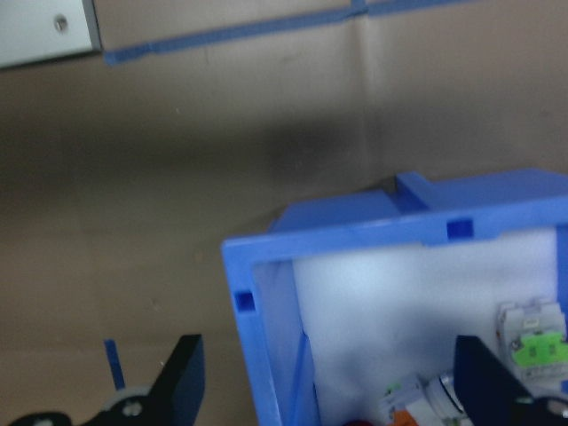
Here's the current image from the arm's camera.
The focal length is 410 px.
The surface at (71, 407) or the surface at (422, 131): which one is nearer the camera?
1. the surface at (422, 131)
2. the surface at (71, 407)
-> 1
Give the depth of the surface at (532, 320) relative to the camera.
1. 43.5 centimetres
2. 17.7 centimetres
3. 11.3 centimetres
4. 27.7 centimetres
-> 4
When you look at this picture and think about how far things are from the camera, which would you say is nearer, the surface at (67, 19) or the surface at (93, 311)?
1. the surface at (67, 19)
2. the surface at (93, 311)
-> 1
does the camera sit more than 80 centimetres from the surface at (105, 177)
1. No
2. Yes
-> 1
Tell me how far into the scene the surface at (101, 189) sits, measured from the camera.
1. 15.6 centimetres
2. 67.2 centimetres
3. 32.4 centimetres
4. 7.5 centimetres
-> 3
